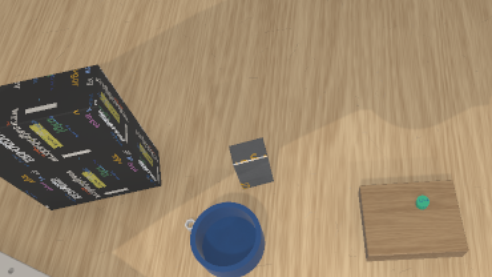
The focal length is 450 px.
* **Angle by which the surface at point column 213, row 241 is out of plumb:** 90°
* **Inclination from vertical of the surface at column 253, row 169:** 0°
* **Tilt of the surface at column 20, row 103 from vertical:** 90°
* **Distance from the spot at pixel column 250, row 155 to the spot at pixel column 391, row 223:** 14 centimeters
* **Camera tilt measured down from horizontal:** 59°
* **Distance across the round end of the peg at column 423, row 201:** 1 centimeter
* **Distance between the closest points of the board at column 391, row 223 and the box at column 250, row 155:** 8 centimeters
